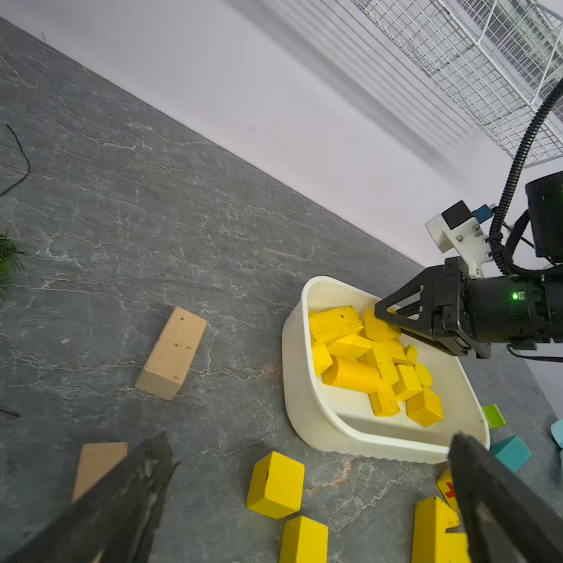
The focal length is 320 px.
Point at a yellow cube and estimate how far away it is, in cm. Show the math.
Position in the image: (275, 484)
Edge pixels: (251, 480), (302, 492)
Size in pixels = sqrt((302 - 251)**2 + (492 - 480)**2) = 52 px
True size ~ 3.9 cm
Distance = focal length * true size / size in pixels = 320 * 3.9 / 52 = 24.0 cm
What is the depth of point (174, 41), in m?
0.465
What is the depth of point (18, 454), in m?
0.183
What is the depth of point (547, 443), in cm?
56.0
